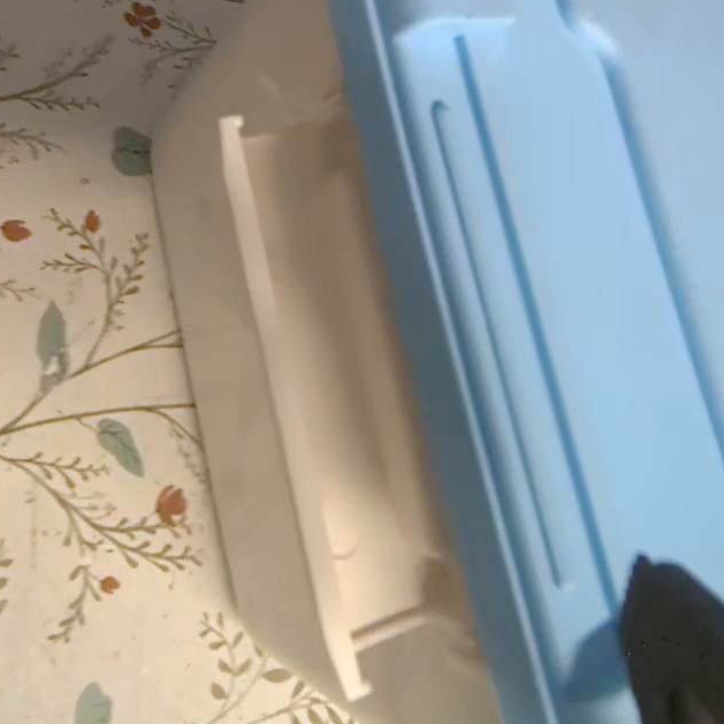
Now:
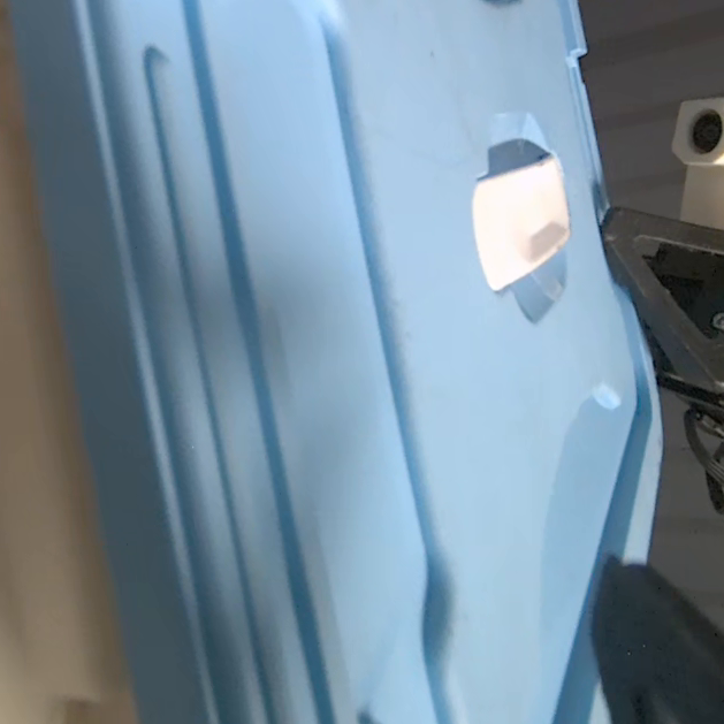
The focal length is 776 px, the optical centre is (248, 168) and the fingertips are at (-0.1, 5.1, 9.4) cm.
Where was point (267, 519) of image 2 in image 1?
[546, 427]
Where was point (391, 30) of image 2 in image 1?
[681, 47]
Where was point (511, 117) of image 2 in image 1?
out of view
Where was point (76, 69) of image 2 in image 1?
[387, 124]
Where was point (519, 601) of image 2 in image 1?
out of view
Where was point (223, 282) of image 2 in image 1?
[504, 263]
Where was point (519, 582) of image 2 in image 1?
out of view
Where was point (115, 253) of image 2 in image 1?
[422, 247]
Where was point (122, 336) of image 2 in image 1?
[430, 300]
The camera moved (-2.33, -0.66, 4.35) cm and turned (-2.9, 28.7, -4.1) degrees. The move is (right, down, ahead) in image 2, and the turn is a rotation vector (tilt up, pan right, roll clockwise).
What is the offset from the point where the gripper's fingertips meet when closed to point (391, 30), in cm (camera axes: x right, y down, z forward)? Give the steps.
In image 1: (681, 47)
Lens distortion: small
With the camera's turn undone = (681, 47) rotated by (2.9, -28.7, 4.1) degrees = (264, 39)
Disparity in x = 264 - 391 = -127 px
Pixels from centre = 264 - 248 = 16 px
Depth = (focal length * move right - pixels from centre * move ahead) / disparity = (776 * (-2.33) - 16 * 4.35) / (-127) = (-1808.08 - 69.6) / (-127) = -1877.68 / (-127) = 14.8 cm
Right of the camera = (x - centre x) * depth / focal length = (391 - 248) * 14.8 / 776 = 2.7 cm
Down from the camera = (y - centre y) * depth / focal length = (30 - 168) * 14.8 / 776 = -2.6 cm
From the fingertips = (right, down, depth) - fingertips = (2.7, -2.6, 14.8) - (-0.1, 5.1, 9.4) = (2.8, -7.7, 5.4) cm
Between the fingers? no
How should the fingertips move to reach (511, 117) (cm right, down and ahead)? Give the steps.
In image 1: out of view, so can't triangulate
Depth: about 21.6 cm
Right of the camera = (x - centre x) * depth / focal length = (511 - 248) * 21.6 / 776 = 7.3 cm
Down from the camera = (y - centre y) * depth / focal length = (117 - 168) * 21.6 / 776 = -1.4 cm
From the fingertips = (right, down, depth) - fingertips = (7.3, -1.4, 21.6) - (-0.1, 5.1, 9.4) = (7.4, -6.5, 12.2) cm
Between the fingers? no
